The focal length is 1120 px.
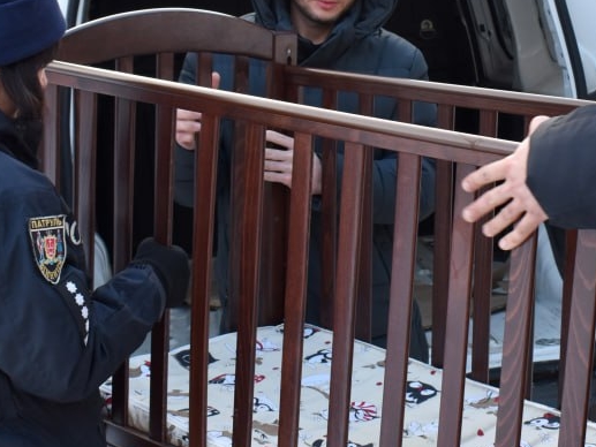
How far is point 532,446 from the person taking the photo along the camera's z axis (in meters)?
2.24

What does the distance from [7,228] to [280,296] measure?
4.11 feet

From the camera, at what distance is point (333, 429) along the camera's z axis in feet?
6.62

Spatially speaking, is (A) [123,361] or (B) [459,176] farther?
(A) [123,361]

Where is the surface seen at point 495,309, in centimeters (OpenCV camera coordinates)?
(75, 33, 420)

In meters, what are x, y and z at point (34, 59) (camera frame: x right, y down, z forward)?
(-0.49, -0.31, 2.14)

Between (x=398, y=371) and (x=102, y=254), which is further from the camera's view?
(x=102, y=254)

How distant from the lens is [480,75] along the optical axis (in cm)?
545

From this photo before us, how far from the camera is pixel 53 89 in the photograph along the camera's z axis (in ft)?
8.55

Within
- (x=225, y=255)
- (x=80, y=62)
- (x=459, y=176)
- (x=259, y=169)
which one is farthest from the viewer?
(x=225, y=255)

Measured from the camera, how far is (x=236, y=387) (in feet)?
7.25

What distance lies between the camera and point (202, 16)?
2.85m

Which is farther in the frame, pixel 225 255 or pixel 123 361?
pixel 225 255

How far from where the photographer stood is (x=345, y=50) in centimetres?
327

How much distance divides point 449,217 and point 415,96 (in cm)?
37

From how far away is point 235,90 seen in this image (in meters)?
3.02

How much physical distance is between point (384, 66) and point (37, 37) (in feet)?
4.67

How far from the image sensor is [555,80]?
4344 mm

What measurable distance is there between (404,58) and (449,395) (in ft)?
5.63

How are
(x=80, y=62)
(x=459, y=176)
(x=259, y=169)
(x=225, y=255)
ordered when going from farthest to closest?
(x=225, y=255) → (x=80, y=62) → (x=259, y=169) → (x=459, y=176)

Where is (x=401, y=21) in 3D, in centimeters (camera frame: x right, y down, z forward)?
(54, -106, 576)

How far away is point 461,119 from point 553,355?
1.80 m

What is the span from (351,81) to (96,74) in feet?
2.73
